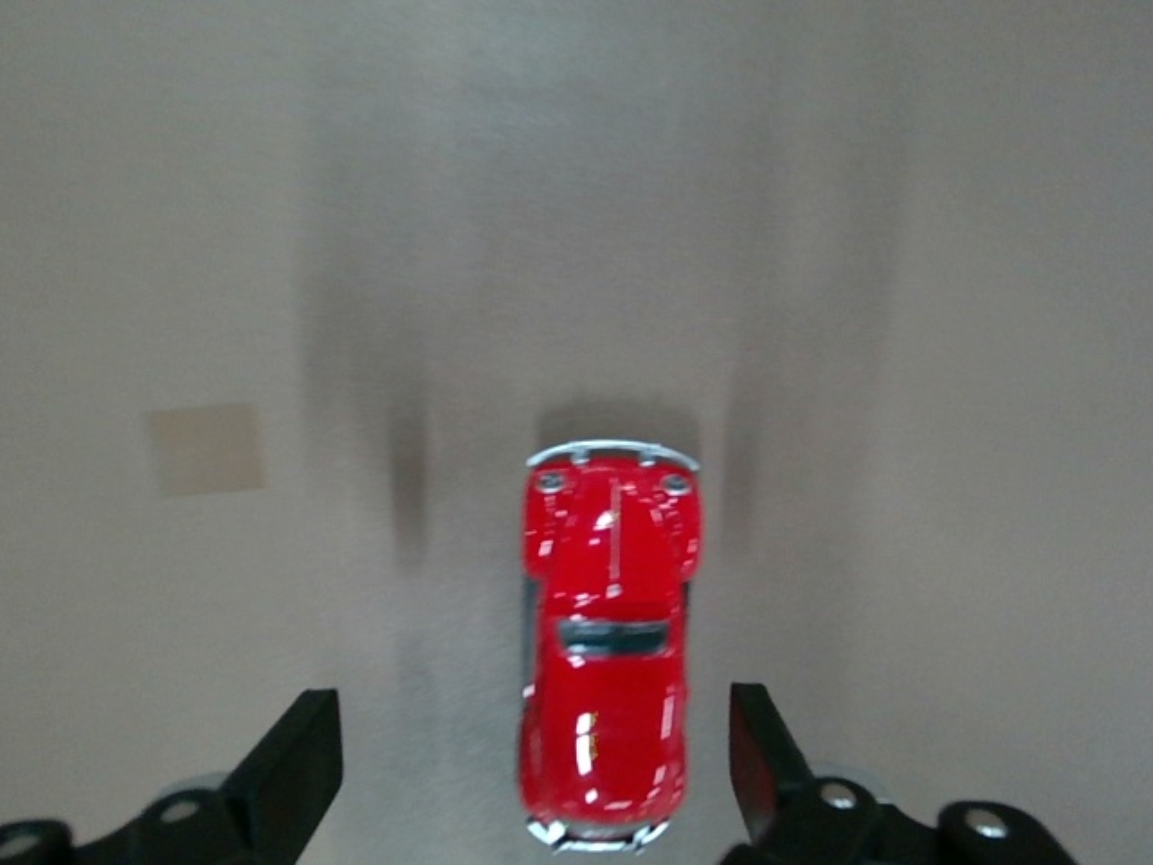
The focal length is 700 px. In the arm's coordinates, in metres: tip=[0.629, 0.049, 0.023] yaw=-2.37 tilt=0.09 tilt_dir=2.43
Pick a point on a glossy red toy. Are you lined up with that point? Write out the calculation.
Glossy red toy: pixel (609, 505)
Spot straight below the gripper: (539, 695)
Offset right in the picture ≈ 0.018 m
Offset up in the picture ≈ 0.046 m
Picture right, in the arm's axes = (cos(yaw), sin(yaw)) = (cos(-2.37), sin(-2.37)) = (-0.717, -0.697)
Picture up, in the arm's axes = (-sin(yaw), cos(yaw)) = (0.697, -0.717)
Move = offset right × picture right + offset up × picture up = 0.018 × (-0.717, -0.697) + 0.046 × (0.697, -0.717) = (0.019, -0.046) m
New position = tip + move = (0.629, 0.049) + (0.019, -0.046) = (0.648, 0.003) m
Length of the move = √(0.019² + (-0.046)²) = 0.050 m
Lined up (within 0.02 m)? 0.050 ≥ 0.02, so no
